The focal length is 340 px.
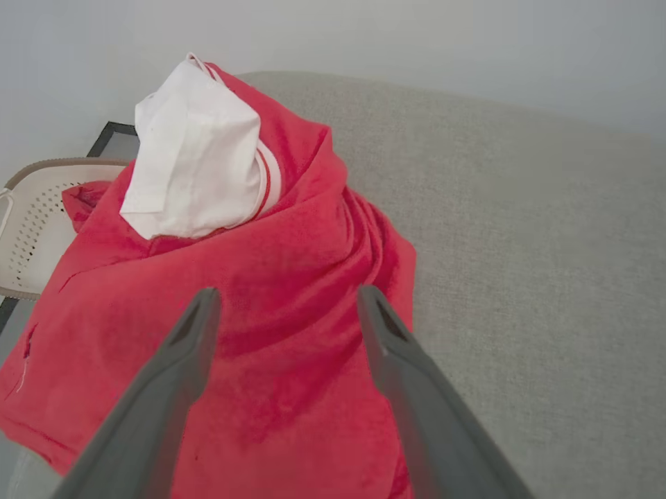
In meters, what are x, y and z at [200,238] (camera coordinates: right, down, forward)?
(-0.089, -0.008, 0.220)

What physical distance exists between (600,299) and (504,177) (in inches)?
4.47

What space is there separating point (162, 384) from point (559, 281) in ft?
0.886

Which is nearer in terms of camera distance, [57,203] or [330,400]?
[330,400]

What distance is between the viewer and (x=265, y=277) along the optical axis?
0.199 m

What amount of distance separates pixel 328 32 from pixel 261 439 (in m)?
0.446

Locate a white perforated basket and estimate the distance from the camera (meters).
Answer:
[31,235], 0.549 meters

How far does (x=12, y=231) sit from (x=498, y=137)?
732 mm

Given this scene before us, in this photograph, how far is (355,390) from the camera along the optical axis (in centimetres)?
20.3

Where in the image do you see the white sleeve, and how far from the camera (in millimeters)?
[195,159], 203 millimeters

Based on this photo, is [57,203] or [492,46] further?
[57,203]

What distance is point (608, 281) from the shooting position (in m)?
0.255

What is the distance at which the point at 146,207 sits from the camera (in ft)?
0.682

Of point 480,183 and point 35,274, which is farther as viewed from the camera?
point 35,274

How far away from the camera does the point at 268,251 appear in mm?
196

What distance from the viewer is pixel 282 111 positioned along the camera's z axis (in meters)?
0.246

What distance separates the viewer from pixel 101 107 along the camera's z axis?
25.38 inches

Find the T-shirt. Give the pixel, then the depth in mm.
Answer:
(268,332), 198 mm

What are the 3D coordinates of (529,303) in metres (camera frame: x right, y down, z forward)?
(0.134, 0.037, 0.246)

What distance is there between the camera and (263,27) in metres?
0.421
